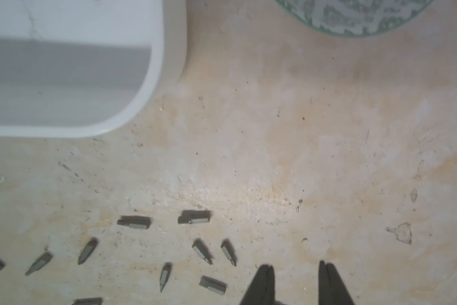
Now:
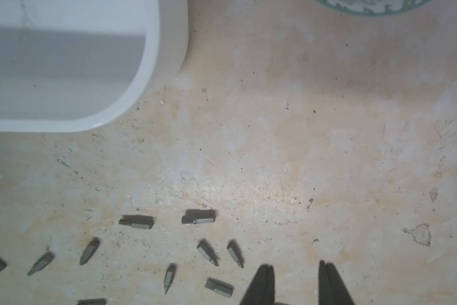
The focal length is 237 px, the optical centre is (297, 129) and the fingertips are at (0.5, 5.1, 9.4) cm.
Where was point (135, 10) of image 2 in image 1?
[139, 24]
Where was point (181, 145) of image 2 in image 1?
[178, 149]
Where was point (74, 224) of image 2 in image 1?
[73, 225]
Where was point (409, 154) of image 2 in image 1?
[390, 158]
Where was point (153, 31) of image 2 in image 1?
[158, 43]
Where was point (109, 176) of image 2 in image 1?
[109, 179]
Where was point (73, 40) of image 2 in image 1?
[78, 50]
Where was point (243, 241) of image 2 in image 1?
[236, 240]
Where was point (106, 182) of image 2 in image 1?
[105, 184]
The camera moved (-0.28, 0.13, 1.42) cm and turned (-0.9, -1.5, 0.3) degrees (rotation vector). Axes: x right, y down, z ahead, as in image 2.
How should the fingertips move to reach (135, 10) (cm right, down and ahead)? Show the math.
Same point in image 1: (139, 24)
Lens distortion: small
Without the rotation = (139, 24) rotated by (0.9, 1.5, -0.3) degrees = (146, 22)
Disparity in y = 22 − 10 = 12 px
Pixels from centre = 22 − 129 = -107 px
Depth = (focal length × move down − pixels from centre × move ahead) / disparity = (237 × 0.13 − (-107) × 1.42) / 12 = (30.81 − (-151.94)) / 12 = 182.75 / 12 = 15.2 cm
Right of the camera ≈ -10.4 cm
Down from the camera ≈ -7.2 cm
Offset = (right, down, depth) − fingertips = (-10.4, -7.2, 15.2) − (0.5, 5.1, 9.4) = (-10.9, -12.3, 5.8) cm
If I closed now, would that point be between the fingertips? no
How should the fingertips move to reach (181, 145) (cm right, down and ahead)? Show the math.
Same point in image 1: (178, 149)
Lens distortion: small
Without the rotation = (178, 149) rotated by (0.9, 1.5, -0.3) degrees = (186, 146)
Disparity in x = 186 − 181 = 5 px, too small to triangulate
Depth ≈ 17.8 cm
Right of the camera = (x − centre x) × depth / focal length = (181 − 297) × 17.8 / 237 = -8.7 cm
Down from the camera = (y − centre y) × depth / focal length = (145 − 129) × 17.8 / 237 = 1.2 cm
Offset = (right, down, depth) − fingertips = (-8.7, 1.2, 17.8) − (0.5, 5.1, 9.4) = (-9.2, -3.9, 8.4) cm
If I closed now, would that point be between the fingertips? no
